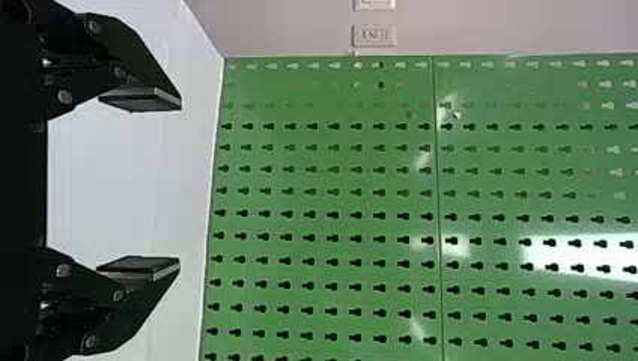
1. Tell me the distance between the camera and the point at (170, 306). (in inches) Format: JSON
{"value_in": 22.4}
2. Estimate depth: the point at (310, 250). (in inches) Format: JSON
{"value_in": 27.3}
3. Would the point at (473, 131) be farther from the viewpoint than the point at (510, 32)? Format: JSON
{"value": false}
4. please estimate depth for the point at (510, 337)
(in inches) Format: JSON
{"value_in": 25.2}
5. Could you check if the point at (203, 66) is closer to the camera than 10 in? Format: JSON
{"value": false}
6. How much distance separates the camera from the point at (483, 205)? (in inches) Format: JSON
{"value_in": 27.0}
